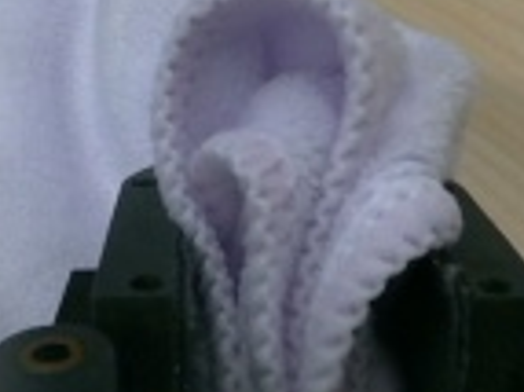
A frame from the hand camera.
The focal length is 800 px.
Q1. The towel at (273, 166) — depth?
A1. It's 9.0 cm away.

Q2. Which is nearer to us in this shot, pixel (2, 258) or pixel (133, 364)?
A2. The closer one is pixel (133, 364).

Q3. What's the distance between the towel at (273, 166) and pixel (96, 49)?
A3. That's roughly 8.3 cm.

